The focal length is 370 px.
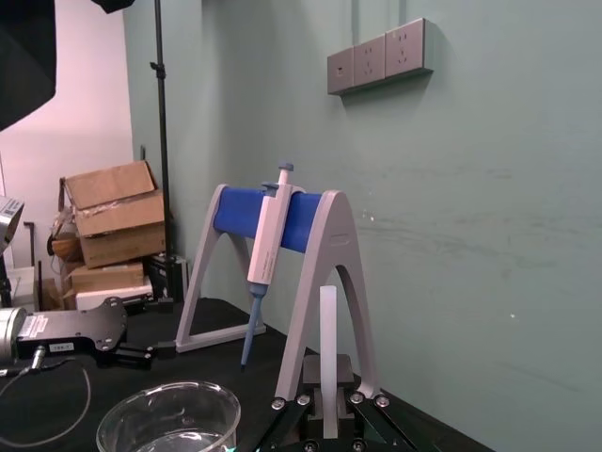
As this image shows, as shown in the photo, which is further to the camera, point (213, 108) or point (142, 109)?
point (142, 109)

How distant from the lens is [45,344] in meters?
0.37

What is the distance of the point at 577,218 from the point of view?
0.54 metres

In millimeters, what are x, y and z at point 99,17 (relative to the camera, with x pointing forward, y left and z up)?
(2245, 1258, 1314)

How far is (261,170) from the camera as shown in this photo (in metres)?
1.19

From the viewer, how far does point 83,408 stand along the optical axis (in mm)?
456

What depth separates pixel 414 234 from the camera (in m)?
0.76

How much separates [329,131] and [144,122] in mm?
1687

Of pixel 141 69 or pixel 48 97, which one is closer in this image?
pixel 48 97

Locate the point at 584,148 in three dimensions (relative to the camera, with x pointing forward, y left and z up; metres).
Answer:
(0.520, -0.397, 0.119)

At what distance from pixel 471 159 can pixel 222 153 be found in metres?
0.98

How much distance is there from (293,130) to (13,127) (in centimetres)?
193.1

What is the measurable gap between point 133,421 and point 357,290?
254mm

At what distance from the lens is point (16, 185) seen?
2114 mm

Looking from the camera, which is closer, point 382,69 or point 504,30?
point 504,30

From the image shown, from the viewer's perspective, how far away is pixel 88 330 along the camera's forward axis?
1.256ft

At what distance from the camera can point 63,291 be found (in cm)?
190.6

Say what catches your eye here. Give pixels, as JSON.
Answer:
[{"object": "rod", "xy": [327, 330]}]
